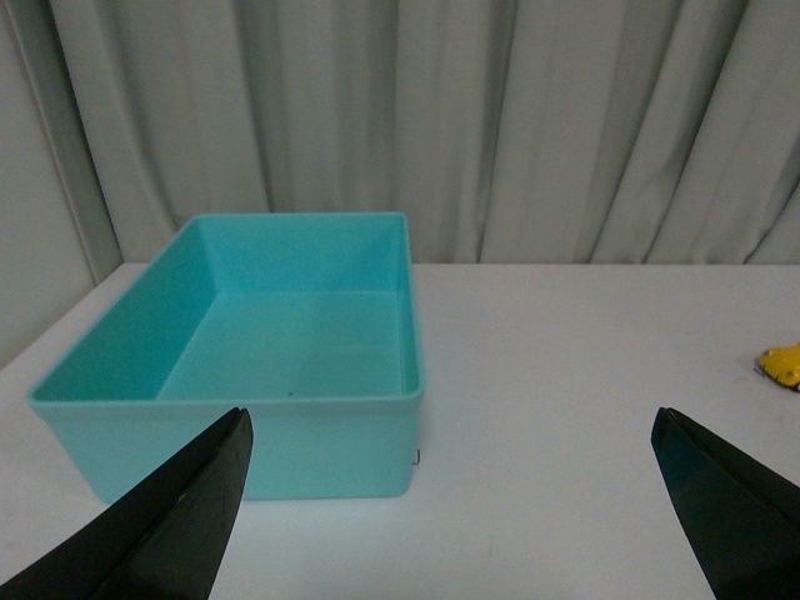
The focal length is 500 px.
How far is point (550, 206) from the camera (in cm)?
61.5
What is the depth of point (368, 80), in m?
0.554
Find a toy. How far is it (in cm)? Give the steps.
Pixel: (781, 364)
Edges: (778, 346), (778, 383)
Size in the image = 383 - 346 = 37 px
Actual size ~ 3.8 cm
Distance from the camera = focal length * actual size / size in the image = 500 * 3.8 / 37 = 51.4 cm
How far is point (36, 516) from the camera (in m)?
0.355
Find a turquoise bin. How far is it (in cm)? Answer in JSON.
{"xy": [295, 314], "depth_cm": 59.6}
